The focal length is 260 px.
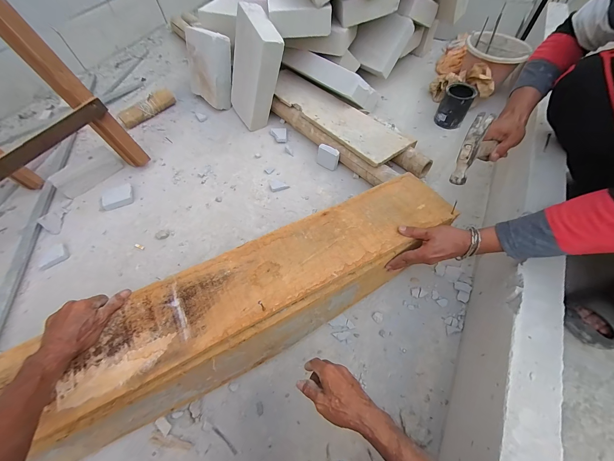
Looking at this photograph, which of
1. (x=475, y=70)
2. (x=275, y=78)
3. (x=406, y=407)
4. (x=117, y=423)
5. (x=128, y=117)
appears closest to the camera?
(x=117, y=423)

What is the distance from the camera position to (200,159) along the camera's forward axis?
3.256 feet

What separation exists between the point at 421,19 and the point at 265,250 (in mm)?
1210

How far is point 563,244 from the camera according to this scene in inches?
15.75

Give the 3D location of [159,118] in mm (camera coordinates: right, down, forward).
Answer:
(-652, -498, 1142)

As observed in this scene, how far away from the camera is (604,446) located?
0.507 m

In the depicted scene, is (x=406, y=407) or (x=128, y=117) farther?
(x=128, y=117)

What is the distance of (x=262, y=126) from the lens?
1.065m

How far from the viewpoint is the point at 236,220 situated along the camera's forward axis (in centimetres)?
82.9

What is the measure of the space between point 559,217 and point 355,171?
21.81 inches

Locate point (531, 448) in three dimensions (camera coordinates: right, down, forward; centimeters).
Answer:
(30.7, 29.8, 35.2)

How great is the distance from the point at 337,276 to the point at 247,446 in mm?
402

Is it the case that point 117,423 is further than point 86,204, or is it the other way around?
point 86,204

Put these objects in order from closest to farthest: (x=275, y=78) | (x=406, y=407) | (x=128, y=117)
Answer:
1. (x=406, y=407)
2. (x=275, y=78)
3. (x=128, y=117)

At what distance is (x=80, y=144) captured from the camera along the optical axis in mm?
1066

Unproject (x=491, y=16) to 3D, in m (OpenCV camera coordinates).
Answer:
(0.906, -1.048, 1.263)

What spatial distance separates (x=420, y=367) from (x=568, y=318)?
14.01 inches

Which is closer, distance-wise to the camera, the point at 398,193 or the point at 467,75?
the point at 398,193

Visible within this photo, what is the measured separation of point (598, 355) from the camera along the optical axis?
1.949 ft

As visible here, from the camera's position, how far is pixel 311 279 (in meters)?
0.496

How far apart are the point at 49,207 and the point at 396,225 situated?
1.088 meters

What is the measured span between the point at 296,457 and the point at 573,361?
0.653 metres

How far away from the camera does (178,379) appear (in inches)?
17.77
